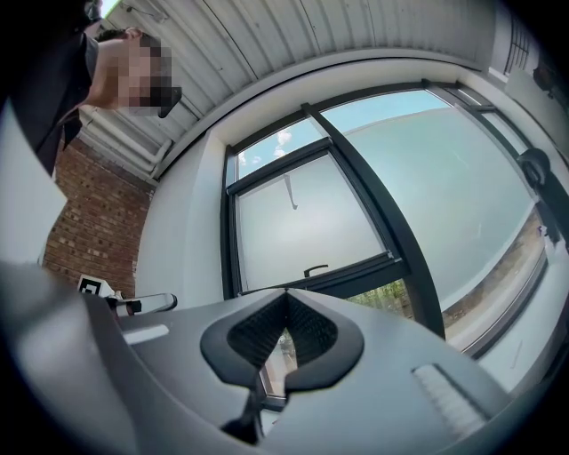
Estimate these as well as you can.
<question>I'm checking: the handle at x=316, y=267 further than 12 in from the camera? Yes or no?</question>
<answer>yes</answer>
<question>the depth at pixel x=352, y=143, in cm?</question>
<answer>Depth: 79.7 cm.</answer>
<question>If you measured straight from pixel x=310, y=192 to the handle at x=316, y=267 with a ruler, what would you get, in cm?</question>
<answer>The distance is about 43.9 cm.</answer>
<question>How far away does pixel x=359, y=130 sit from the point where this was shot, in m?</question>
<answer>0.819 m or so.</answer>
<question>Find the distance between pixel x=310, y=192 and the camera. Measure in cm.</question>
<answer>I'd say 79.6 cm.</answer>
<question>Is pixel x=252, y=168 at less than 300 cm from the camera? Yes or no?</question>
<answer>yes</answer>
